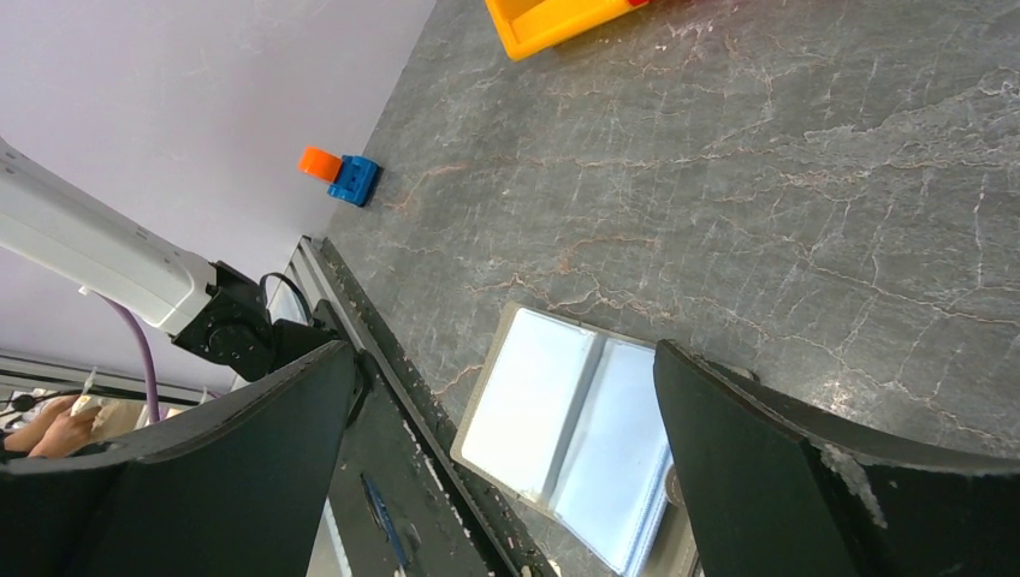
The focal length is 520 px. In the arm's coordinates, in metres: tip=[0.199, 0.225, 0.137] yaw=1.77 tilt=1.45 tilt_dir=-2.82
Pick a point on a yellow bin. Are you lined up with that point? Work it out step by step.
Yellow bin: pixel (540, 29)
Where the gripper would land if it went straight down: (717, 428)
Offset right in the picture ≈ -0.050 m
Offset up in the picture ≈ 0.293 m
Picture right, in the arm's axes = (cos(yaw), sin(yaw)) = (cos(1.77), sin(1.77)) = (-0.198, 0.980)
Picture up, in the arm's axes = (-sin(yaw), cos(yaw)) = (-0.980, -0.198)
Move = offset right × picture right + offset up × picture up = -0.050 × (-0.198, 0.980) + 0.293 × (-0.980, -0.198) = (-0.277, -0.107) m
Goal = tip + move = (0.199, 0.225) + (-0.277, -0.107) = (-0.078, 0.118) m
Distance to move = √((-0.277)² + (-0.107)²) = 0.297 m
Lined up (within 0.02 m)? 0.297 ≥ 0.02, so no
